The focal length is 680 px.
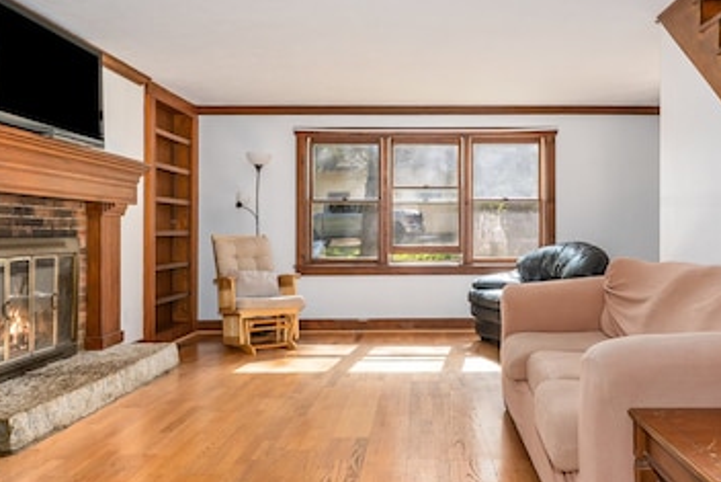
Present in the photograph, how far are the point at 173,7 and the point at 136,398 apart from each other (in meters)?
2.25

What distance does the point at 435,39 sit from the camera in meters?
4.39

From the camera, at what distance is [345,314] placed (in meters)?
6.76

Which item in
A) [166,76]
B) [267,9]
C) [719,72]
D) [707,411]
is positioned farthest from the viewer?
[166,76]

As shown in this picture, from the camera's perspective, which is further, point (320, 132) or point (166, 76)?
point (320, 132)

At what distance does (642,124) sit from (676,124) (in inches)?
123

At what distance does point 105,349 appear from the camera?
4.84m

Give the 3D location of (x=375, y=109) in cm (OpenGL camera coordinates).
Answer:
(17, 129, -669)

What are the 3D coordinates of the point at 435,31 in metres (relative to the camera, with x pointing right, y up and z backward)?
(0.48, 1.30, -4.20)

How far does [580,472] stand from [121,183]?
411 centimetres

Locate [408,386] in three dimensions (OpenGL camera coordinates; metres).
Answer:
(0.31, -0.91, -4.26)

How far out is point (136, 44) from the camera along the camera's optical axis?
15.3 feet

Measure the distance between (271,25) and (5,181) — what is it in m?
1.68

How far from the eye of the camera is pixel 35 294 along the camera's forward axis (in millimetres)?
4308

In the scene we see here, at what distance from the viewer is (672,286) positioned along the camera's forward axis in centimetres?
278

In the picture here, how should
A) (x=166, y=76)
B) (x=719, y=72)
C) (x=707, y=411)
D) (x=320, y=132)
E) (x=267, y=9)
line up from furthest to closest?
(x=320, y=132) → (x=166, y=76) → (x=267, y=9) → (x=719, y=72) → (x=707, y=411)

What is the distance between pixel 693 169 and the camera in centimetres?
345

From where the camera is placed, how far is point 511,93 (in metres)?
5.97

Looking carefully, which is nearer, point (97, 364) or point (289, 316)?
point (97, 364)

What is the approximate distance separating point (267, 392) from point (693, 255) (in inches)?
103

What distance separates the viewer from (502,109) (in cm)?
660

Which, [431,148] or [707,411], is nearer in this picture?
[707,411]

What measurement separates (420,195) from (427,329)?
1.33 metres
